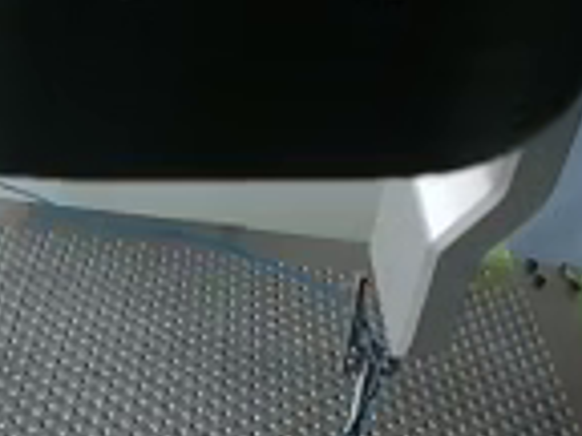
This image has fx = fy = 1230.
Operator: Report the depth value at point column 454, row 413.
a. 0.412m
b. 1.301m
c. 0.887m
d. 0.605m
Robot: c.
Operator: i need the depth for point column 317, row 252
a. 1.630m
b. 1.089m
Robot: b.
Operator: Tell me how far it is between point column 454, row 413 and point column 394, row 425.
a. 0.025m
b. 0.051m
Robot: b.
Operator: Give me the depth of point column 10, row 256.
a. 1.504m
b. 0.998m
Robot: b.
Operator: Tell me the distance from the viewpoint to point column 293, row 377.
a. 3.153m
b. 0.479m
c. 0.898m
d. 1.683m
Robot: c.
